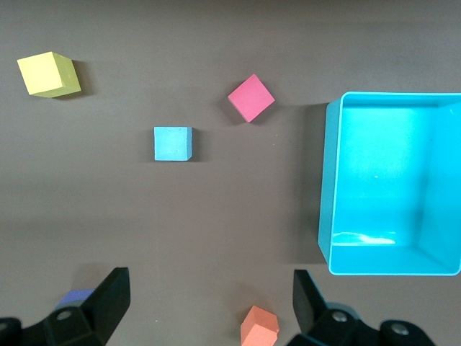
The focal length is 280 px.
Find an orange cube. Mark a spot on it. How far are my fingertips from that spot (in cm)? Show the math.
Where the fingertips would meet: pixel (213, 275), depth ≈ 16.4 cm
Orange cube: pixel (260, 326), depth ≈ 57.3 cm
Ahead = object depth - fingertip depth = 57.3 - 16.4 = 40.9 cm
Right of the fingertips ≈ 6.9 cm
Down from the fingertips ≈ 25.6 cm
Straight-line distance = sqrt(ahead^2 + right^2 + down^2) = sqrt(40.9^2 + 6.9^2 + 25.6^2) = 48.7 cm
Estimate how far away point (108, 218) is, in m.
0.591
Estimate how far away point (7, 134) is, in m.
0.559
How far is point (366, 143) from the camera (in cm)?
56.0
